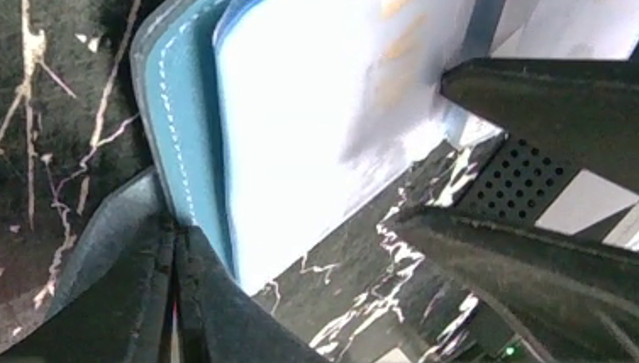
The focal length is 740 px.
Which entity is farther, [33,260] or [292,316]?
[292,316]

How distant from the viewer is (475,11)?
0.523 feet

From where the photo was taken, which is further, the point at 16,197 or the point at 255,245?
the point at 255,245

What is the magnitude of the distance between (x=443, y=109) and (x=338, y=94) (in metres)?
0.054

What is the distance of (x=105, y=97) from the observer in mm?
111

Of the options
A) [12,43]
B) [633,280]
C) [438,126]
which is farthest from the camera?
[438,126]

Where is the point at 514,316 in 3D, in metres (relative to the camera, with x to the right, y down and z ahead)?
(0.041, 0.029, 0.171)

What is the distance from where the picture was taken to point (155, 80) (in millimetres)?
110

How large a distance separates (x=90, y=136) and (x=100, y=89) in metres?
0.010

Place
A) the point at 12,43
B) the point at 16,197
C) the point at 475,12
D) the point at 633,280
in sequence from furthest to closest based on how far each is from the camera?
the point at 475,12 > the point at 633,280 > the point at 16,197 > the point at 12,43

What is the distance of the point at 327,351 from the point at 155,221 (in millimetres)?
197

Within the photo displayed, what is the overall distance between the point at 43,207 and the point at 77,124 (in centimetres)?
1.9

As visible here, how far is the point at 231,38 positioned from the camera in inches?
4.19

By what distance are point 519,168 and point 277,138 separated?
15.2 cm

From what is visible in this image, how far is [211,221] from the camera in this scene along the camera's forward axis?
0.148m

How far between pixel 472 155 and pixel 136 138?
0.510 ft

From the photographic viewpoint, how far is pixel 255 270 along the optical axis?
0.567 ft

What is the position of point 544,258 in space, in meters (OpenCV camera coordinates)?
(0.040, 0.014, 0.145)

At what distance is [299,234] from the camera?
17.6 cm

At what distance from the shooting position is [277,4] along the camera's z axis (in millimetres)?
109

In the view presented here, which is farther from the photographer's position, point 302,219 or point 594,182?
point 594,182

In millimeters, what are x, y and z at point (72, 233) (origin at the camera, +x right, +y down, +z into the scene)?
(-46, 10, 131)

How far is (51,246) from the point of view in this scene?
0.423 ft
